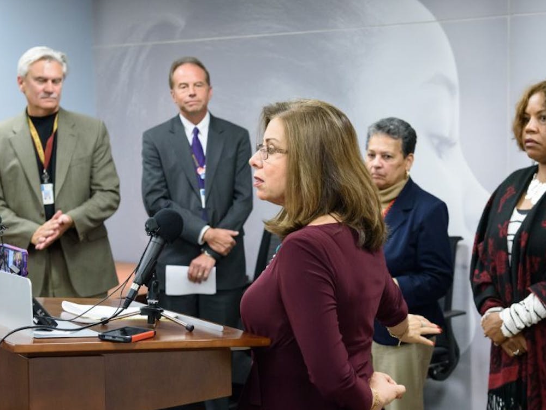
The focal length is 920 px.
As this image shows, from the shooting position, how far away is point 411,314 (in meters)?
3.42

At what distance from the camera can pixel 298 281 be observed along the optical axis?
194 centimetres

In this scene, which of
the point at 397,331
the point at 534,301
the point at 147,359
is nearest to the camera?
the point at 147,359

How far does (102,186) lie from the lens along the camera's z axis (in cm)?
444

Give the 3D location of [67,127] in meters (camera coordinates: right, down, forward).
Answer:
(-0.98, -0.37, 4.41)

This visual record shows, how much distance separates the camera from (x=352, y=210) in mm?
2064

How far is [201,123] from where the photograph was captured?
15.2ft

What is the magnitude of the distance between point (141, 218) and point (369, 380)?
4.25 m

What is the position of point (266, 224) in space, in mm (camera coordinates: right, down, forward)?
(-14, 45, 2139)

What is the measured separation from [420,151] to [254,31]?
137 centimetres

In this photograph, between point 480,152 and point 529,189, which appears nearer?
point 529,189

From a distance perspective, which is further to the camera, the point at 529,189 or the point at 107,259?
the point at 107,259

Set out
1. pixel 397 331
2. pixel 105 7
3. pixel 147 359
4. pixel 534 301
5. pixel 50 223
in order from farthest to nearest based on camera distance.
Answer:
pixel 105 7, pixel 50 223, pixel 534 301, pixel 397 331, pixel 147 359

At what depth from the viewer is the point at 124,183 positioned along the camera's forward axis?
20.6 ft

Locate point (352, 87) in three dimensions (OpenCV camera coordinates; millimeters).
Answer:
(452, -662, 5165)

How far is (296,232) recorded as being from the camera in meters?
2.00

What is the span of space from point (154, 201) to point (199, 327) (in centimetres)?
237

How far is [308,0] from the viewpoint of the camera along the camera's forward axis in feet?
17.5

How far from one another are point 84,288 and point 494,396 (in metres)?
1.96

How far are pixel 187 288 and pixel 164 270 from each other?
0.14m

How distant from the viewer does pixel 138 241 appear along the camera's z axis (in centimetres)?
622

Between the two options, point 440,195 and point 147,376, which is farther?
point 440,195

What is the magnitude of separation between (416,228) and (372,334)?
136cm
